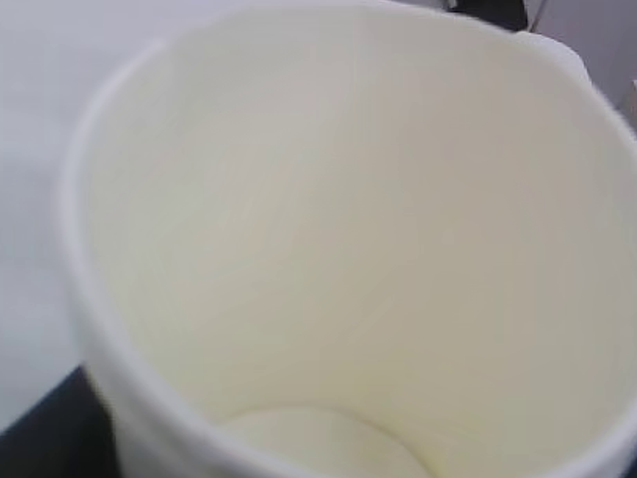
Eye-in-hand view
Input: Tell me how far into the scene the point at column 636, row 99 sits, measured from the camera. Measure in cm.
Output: 200.3 cm
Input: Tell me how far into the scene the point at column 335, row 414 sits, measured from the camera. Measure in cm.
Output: 14.6 cm
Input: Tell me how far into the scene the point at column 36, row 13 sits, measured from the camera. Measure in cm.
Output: 40.2 cm
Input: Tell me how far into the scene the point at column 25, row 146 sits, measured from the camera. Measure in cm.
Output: 31.1 cm
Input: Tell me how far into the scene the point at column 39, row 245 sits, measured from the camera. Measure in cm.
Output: 26.9 cm
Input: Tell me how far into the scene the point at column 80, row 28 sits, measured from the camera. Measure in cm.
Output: 39.7 cm
